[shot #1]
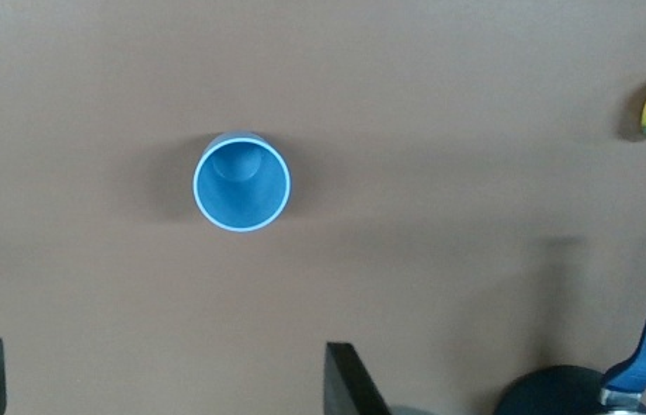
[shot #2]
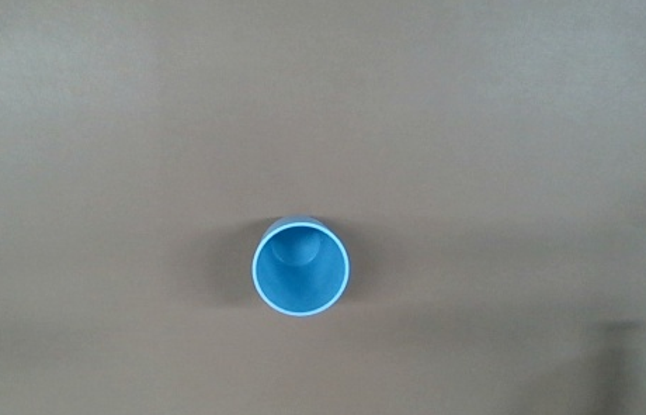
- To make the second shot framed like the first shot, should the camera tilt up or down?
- down
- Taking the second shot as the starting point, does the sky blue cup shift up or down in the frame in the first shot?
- up
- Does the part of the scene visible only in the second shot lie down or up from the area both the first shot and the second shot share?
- up
